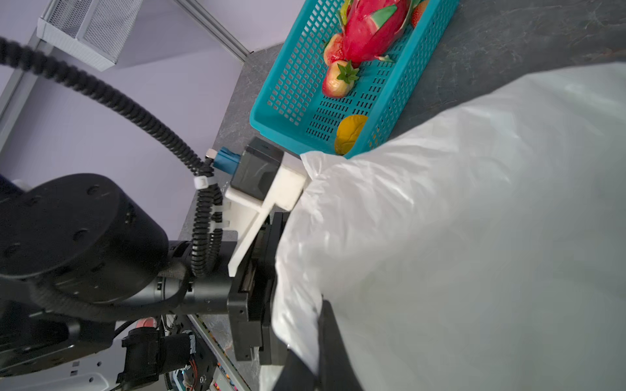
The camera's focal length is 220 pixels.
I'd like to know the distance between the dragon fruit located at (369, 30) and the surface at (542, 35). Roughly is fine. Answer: 21 cm
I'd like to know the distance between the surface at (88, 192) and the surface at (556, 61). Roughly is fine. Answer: 45 cm
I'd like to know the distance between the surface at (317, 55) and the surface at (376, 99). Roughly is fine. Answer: 16 cm
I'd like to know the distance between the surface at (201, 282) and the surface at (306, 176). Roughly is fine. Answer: 11 cm
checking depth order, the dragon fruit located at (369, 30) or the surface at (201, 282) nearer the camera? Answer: The surface at (201, 282)
